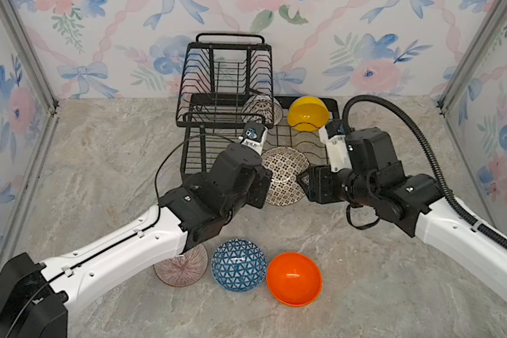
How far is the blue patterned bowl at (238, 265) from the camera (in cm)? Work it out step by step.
Opposite edges: (219, 284), (258, 246)
Real size ≈ 11.5 cm
Size in pixels = √((258 − 219)² + (284 − 246)²) = 54 px
Focal length ≈ 410 px
Depth = focal length × real size / size in pixels = 410 × 11.5 / 54 = 87.3 cm
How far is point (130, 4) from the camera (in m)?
1.023
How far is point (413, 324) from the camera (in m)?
0.841
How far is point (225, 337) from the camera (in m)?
0.823
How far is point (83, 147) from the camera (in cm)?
112.7
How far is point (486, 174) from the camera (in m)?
1.093
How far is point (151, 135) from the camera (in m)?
1.154
